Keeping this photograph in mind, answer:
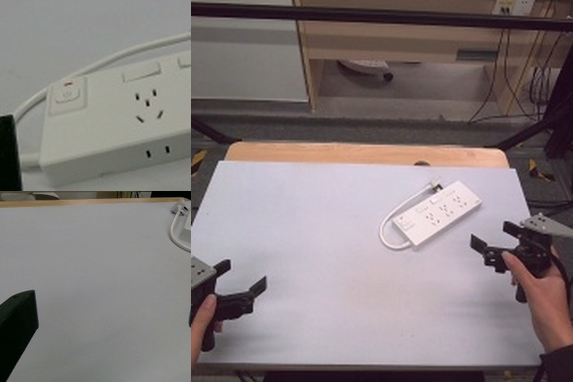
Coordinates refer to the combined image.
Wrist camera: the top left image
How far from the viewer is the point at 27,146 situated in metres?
0.290

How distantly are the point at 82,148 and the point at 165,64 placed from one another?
0.308ft

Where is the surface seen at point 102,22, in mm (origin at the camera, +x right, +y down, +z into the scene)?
(9, -81, 407)

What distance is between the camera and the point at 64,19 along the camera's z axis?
0.439 metres

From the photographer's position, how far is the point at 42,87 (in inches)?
13.61

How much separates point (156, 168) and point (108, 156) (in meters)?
0.034

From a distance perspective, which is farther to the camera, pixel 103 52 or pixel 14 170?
pixel 103 52

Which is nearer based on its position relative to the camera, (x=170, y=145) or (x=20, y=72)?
(x=170, y=145)

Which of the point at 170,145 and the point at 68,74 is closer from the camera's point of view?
the point at 170,145

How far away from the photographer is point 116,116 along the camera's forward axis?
249 mm

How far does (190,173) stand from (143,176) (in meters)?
0.031

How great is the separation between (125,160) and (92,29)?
8.04 inches

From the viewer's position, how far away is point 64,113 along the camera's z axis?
26.8 centimetres

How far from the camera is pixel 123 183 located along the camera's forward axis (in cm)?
23.7

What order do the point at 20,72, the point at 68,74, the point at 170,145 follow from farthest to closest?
the point at 20,72, the point at 68,74, the point at 170,145

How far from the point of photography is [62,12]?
0.453 metres

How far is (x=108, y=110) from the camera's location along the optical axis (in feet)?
0.842

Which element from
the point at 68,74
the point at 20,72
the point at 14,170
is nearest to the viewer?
the point at 14,170

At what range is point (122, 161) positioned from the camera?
0.775 ft

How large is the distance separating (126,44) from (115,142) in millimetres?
152

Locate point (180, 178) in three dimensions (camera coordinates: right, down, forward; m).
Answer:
(0.055, 0.053, 0.226)

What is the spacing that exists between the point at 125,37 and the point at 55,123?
145 millimetres

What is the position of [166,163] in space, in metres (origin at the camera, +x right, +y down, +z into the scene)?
(0.048, 0.046, 0.237)
